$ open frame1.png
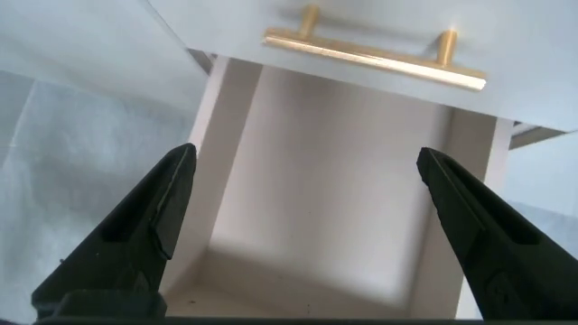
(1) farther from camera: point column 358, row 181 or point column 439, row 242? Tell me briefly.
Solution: Farther: point column 358, row 181
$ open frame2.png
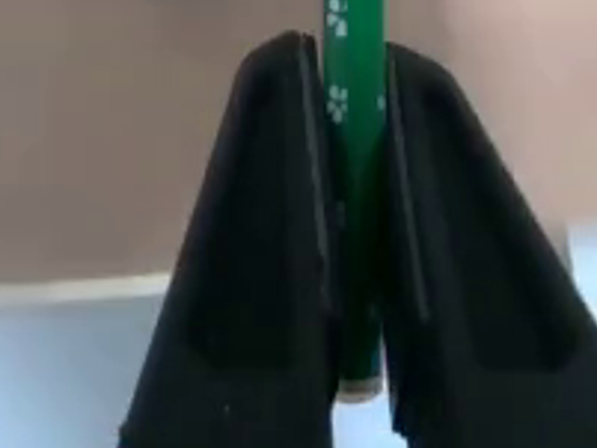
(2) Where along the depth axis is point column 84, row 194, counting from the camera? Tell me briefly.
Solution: Close to 7.9 inches.
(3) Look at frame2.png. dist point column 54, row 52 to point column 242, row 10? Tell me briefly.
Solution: The distance is about 1.6 inches.
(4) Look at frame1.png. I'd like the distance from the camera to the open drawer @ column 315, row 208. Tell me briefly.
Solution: The depth is 18.8 inches.
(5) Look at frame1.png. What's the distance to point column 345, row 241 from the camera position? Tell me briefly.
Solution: Roughly 18.3 inches.
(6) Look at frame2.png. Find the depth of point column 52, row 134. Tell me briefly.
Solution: Maybe 7.9 inches.
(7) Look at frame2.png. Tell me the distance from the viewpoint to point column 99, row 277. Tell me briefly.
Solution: About 7.9 inches.
